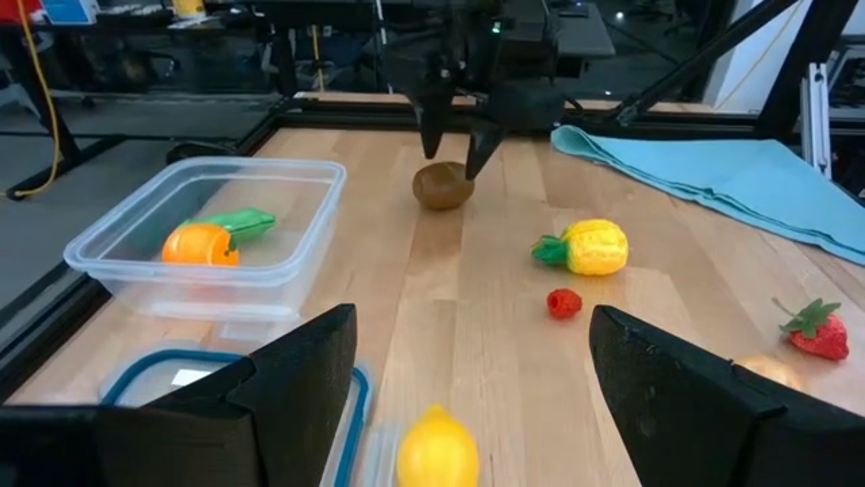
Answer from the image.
From the camera's view, does the orange at <199, 244> sit left or right of the gripper?

left

As the camera sees it, how much left or right, up or down, and forward or back does the lemon at <437, 455> need to travel to get to the tupperware at <257, 291>? I need it in cm.

12.7 left; 6.9 up; 9.8 forward

Can you tell whether the lemon at <437, 455> is farther from the camera or closer to it than the orange at <199, 244>?

closer

In the camera image, is the orange at <199, 244> up or down from the lemon at <437, 455>?

up

